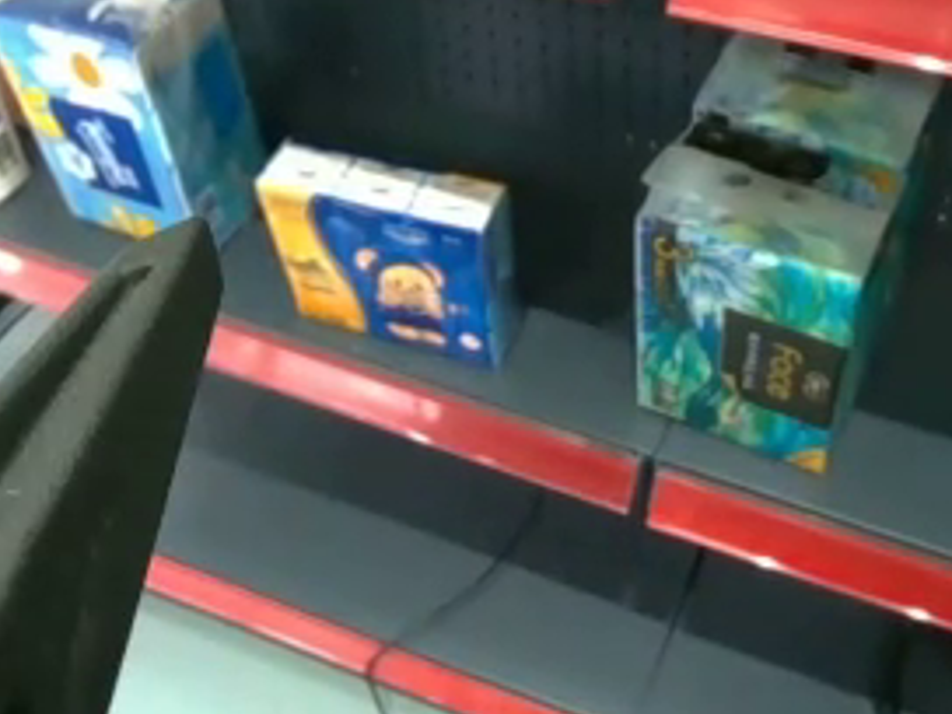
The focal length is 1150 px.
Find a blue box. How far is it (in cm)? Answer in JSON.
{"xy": [127, 78], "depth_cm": 73.2}
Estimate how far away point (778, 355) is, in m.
0.660
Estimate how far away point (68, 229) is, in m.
0.865
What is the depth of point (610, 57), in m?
0.873
